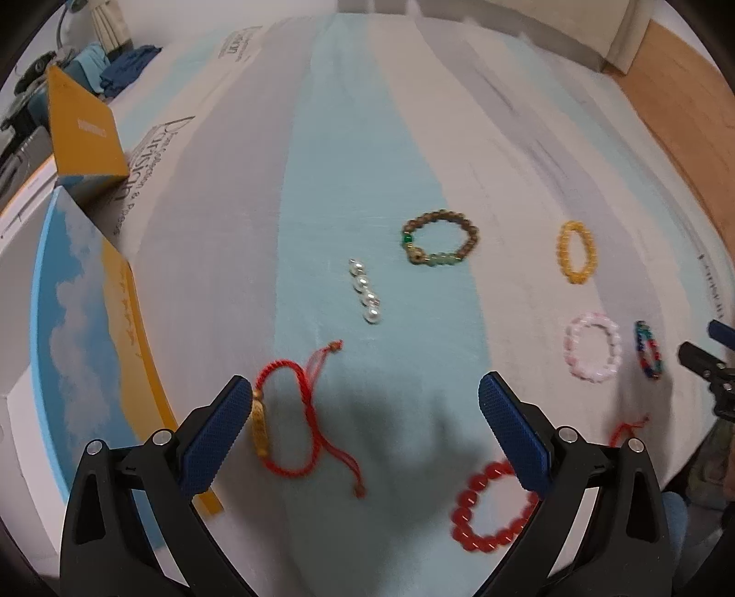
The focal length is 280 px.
Q: I need the depth offset of the point at column 471, row 326 relative to the point at column 421, row 475, please.
A: 39 mm
Q: i need the depth for the point at column 570, row 389
A: 175 mm
Q: Say the depth of the point at column 420, row 400.
A: 172 mm
Q: Is the point at column 210, row 245 less than 430 mm out from the lens?
A: yes
Q: Work out how far the point at column 364, row 485 is from the camera's viewpoint.
A: 149 mm
Q: From the camera's point of view, is the point at column 592, row 415 more than 69 mm away?
A: yes
